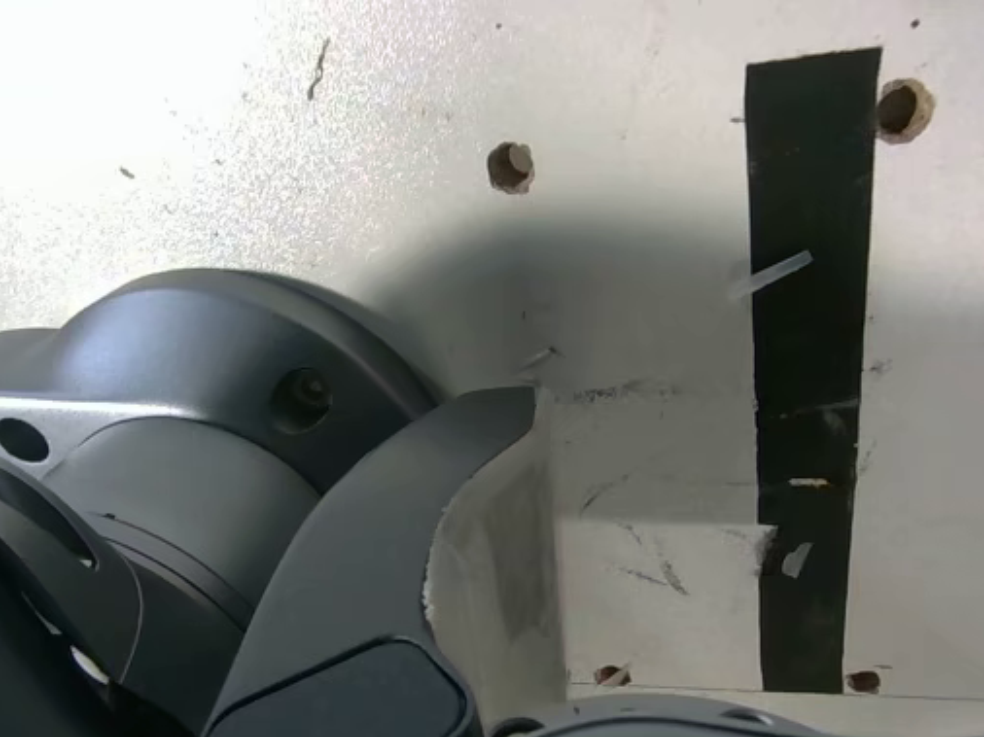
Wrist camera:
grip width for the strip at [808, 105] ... 0.8 inches
